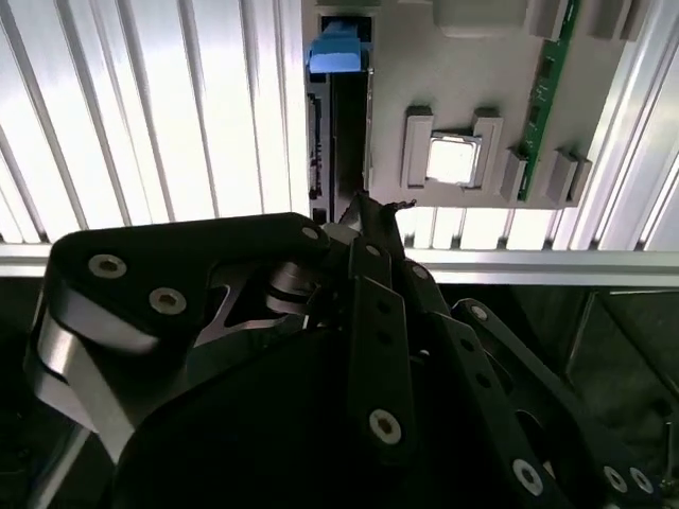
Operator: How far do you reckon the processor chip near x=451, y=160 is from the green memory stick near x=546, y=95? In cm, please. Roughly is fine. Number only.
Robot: 7
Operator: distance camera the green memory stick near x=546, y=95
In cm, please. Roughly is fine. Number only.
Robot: 26
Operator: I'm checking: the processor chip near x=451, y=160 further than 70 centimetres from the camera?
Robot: no
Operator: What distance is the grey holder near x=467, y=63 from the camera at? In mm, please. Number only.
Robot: 274
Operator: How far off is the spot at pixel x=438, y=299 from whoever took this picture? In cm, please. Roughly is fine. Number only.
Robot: 12
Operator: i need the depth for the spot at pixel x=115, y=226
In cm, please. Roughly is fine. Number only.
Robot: 37
